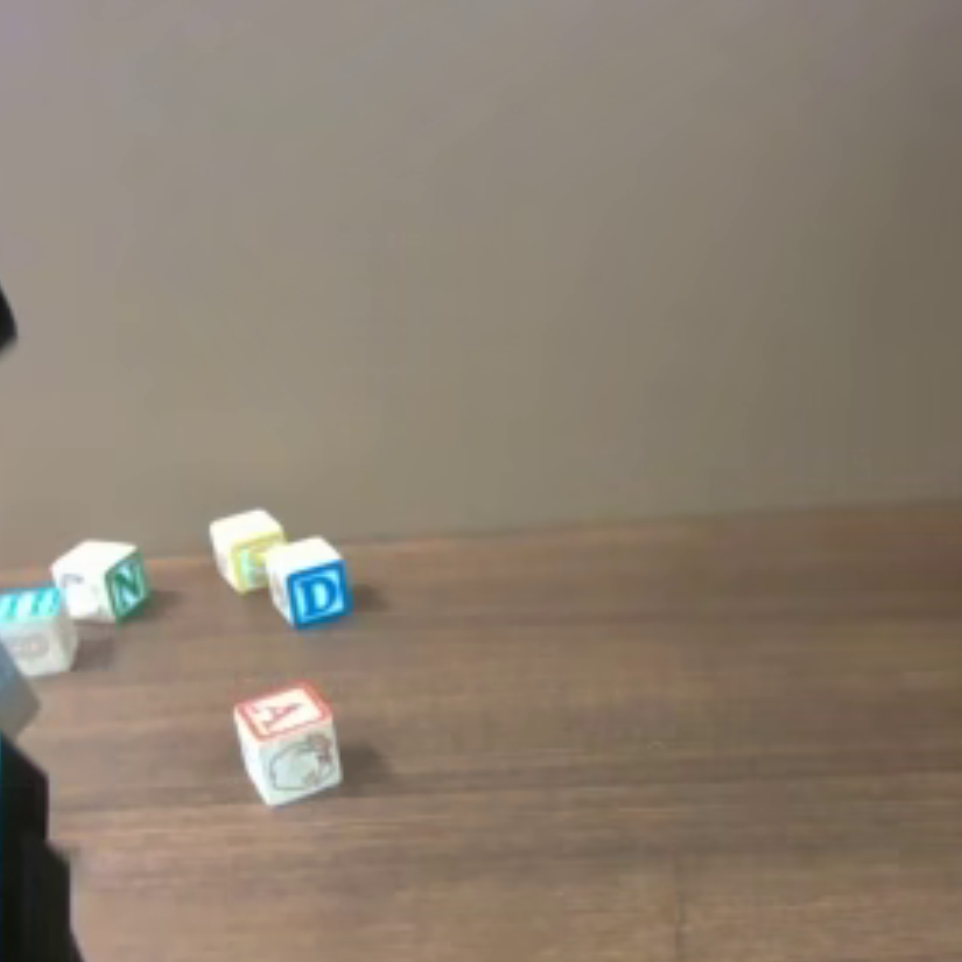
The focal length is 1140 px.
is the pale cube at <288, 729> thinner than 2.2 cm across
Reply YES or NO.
NO
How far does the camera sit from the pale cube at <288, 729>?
approximately 419 mm
